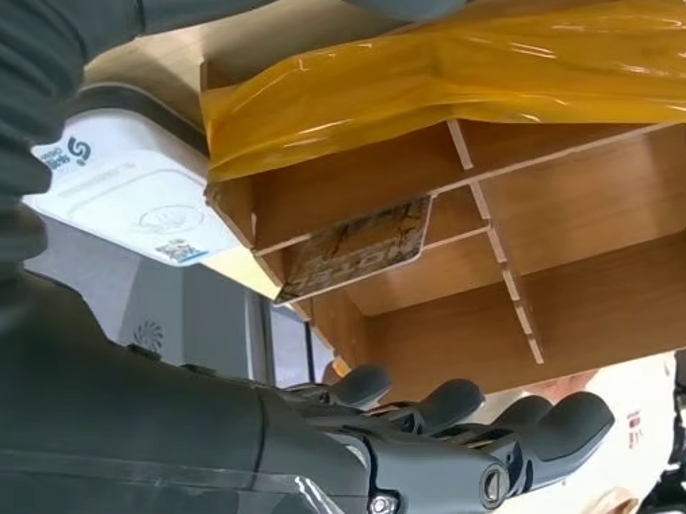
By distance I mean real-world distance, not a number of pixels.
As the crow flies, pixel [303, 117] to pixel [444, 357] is 16.7 centimeters.
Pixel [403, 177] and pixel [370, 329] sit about 14.1 centimeters from each other.
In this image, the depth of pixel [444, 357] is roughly 32.6 centimeters.
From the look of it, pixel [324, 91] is 22.4 centimeters from the camera.
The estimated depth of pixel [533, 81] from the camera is 20.0 centimeters.
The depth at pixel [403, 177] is 23.2 centimeters.
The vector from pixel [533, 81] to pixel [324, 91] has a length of 7.7 centimeters.
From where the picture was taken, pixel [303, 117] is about 22.2 centimeters away.
